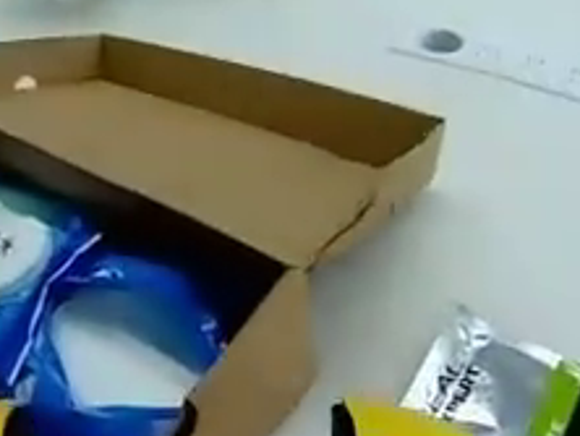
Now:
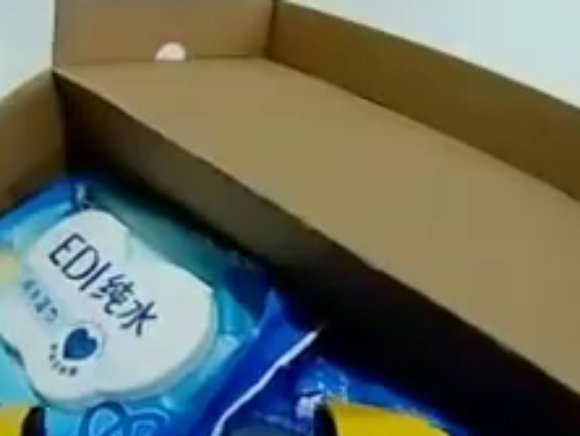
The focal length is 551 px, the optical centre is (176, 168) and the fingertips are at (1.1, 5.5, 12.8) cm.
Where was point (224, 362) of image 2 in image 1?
[50, 260]
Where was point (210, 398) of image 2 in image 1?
[42, 280]
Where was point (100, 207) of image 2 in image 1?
out of view
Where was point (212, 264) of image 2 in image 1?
[46, 211]
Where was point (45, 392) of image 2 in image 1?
out of view
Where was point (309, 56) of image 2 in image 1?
[128, 73]
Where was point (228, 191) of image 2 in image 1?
[57, 168]
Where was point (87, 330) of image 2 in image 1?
out of view
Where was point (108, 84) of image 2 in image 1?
out of view
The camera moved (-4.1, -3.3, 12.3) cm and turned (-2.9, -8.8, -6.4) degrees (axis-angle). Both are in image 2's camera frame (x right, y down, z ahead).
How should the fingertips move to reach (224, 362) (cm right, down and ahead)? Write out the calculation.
In image 1: (50, 260)
Lens distortion: small
Corrected for the turn = (50, 260) rotated by (2.9, 8.8, 6.4) degrees = (129, 220)
Parallax in y = 220 - 362 = -142 px
Pixels from centre = 220 - 168 = 52 px
Depth = (focal length * move down - pixels from centre * move ahead) / parallax = (551 * (-3.3) - 52 * 12.3) / (-142) = (-1818.3 - 639.6) / (-142) = -2457.9 / (-142) = 17.3 cm
Right of the camera ≈ 1.6 cm
Down from the camera ≈ 6.4 cm
From the fingertips = (right, down, depth) - fingertips = (1.6, 6.4, 17.3) - (1.1, 5.5, 12.8) = (0.5, 0.9, 4.5) cm
Would closing now pinch that exact spot? no
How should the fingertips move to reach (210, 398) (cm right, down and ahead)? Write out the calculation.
In image 1: (42, 280)
Lens distortion: significant, but it mostly cancels in the depth
Corrected for the turn = (42, 280) rotated by (2.9, 8.8, 6.4) degrees = (120, 238)
Parallax in y = 238 - 398 = -160 px
Pixels from centre = 238 - 168 = 70 px
Depth = (focal length * move down - pixels from centre * move ahead) / parallax = (551 * (-3.3) - 70 * 12.3) / (-160) = (-1818.3 - 861) / (-160) = -2679.3 / (-160) = 16.7 cm
Right of the camera ≈ 1.1 cm
Down from the camera ≈ 7.5 cm
From the fingertips = (right, down, depth) - fingertips = (1.1, 7.5, 16.7) - (1.1, 5.5, 12.8) = (0.0, 2.0, 3.9) cm
Would closing now pinch that exact spot? no
